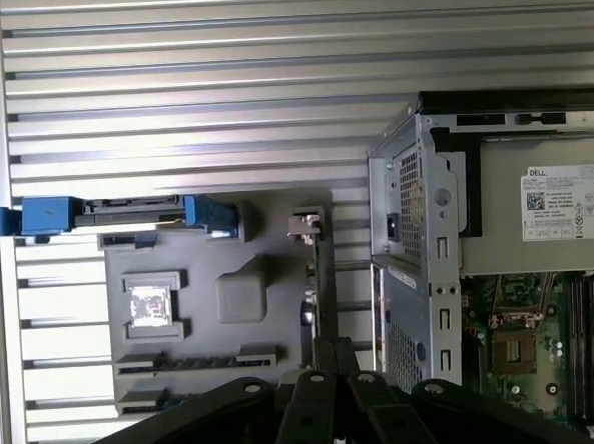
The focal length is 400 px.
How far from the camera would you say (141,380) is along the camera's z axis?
37.1 centimetres

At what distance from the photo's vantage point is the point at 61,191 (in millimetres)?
382

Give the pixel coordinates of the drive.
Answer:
(125, 213)

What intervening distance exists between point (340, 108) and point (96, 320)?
30.9 centimetres

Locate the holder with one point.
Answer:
(265, 324)

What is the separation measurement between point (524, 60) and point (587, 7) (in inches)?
3.00

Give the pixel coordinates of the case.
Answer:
(415, 284)

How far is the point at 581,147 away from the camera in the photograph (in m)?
0.221

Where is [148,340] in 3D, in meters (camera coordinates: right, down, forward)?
(-0.136, 0.109, 0.364)

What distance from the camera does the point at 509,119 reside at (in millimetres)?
211

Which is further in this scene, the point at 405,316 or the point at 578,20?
the point at 578,20

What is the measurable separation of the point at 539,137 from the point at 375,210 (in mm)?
166

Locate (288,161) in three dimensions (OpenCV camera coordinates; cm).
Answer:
(-0.8, -5.8, 37.9)

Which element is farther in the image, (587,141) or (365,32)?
(365,32)

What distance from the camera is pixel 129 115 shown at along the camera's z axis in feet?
1.250

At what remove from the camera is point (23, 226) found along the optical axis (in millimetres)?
221

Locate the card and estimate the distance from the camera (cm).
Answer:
(317, 282), 29.8 cm

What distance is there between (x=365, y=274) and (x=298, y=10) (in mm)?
260

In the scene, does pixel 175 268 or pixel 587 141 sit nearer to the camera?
pixel 587 141

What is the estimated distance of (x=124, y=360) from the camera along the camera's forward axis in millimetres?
357

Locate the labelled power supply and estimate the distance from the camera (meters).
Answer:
[545,204], 0.221 meters

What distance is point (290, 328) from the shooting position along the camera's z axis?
371 millimetres

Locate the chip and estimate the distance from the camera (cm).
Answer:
[151,305], 36.1 cm
